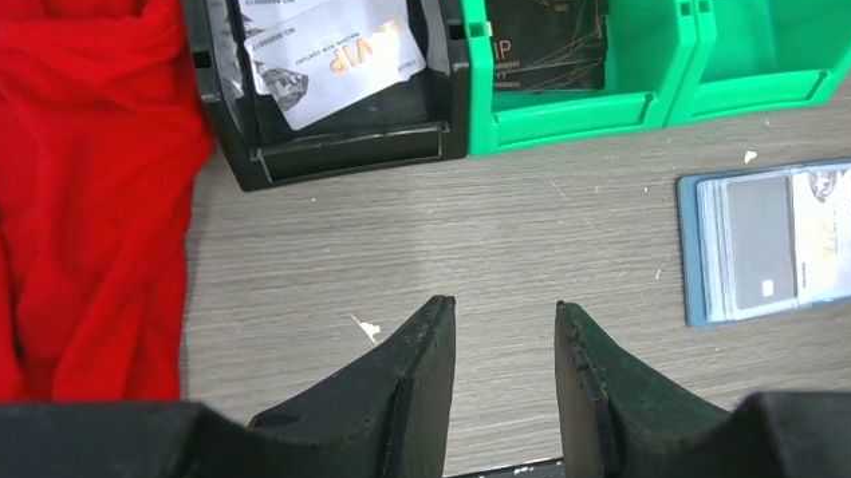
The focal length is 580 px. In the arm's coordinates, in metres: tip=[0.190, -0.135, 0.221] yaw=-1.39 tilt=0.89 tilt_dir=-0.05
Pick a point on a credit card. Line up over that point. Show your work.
Credit card: pixel (339, 51)
Spot straight below the gripper: (414, 268)
Offset right in the picture ≈ -0.043 m
Offset up in the picture ≈ 0.123 m
Picture right, in the arm's axes = (cos(yaw), sin(yaw)) = (cos(-1.39), sin(-1.39)) = (0.180, -0.984)
Picture up, in the arm's axes = (-sin(yaw), cos(yaw)) = (0.984, 0.180)
Move = offset right * picture right + offset up * picture up = -0.043 * (0.180, -0.984) + 0.123 * (0.984, 0.180) = (0.113, 0.064) m
Goal = tip + move = (0.190, -0.135) + (0.113, 0.064) = (0.303, -0.071) m
Length of the move = sqrt(0.113^2 + 0.064^2) = 0.130 m
Lined up before the move (within 0.02 m)? 0.130 >= 0.02, so no
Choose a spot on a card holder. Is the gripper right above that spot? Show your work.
Card holder: pixel (786, 226)
Spot straight below the gripper: (414, 268)
Offset right in the picture ≈ 0.248 m
Offset up in the picture ≈ 0.025 m
Picture right, in the arm's axes = (cos(yaw), sin(yaw)) = (cos(-1.39), sin(-1.39)) = (0.180, -0.984)
Picture up, in the arm's axes = (-sin(yaw), cos(yaw)) = (0.984, 0.180)
Move = offset right * picture right + offset up * picture up = 0.248 * (0.180, -0.984) + 0.025 * (0.984, 0.180) = (0.069, -0.240) m
Goal = tip + move = (0.190, -0.135) + (0.069, -0.240) = (0.259, -0.375) m
Length of the move = sqrt(0.069^2 + (-0.240)^2) = 0.250 m
Lined up (within 0.02 m)? 0.250 >= 0.02, so no
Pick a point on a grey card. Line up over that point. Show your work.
Grey card: pixel (759, 205)
Spot straight below the gripper: (414, 268)
Offset right in the picture ≈ 0.227 m
Offset up in the picture ≈ 0.039 m
Picture right, in the arm's axes = (cos(yaw), sin(yaw)) = (cos(-1.39), sin(-1.39)) = (0.180, -0.984)
Picture up, in the arm's axes = (-sin(yaw), cos(yaw)) = (0.984, 0.180)
Move = offset right * picture right + offset up * picture up = 0.227 * (0.180, -0.984) + 0.039 * (0.984, 0.180) = (0.079, -0.216) m
Goal = tip + move = (0.190, -0.135) + (0.079, -0.216) = (0.269, -0.351) m
Length of the move = sqrt(0.079^2 + (-0.216)^2) = 0.230 m
Lined up before the move (within 0.02 m)? 0.230 >= 0.02, so no
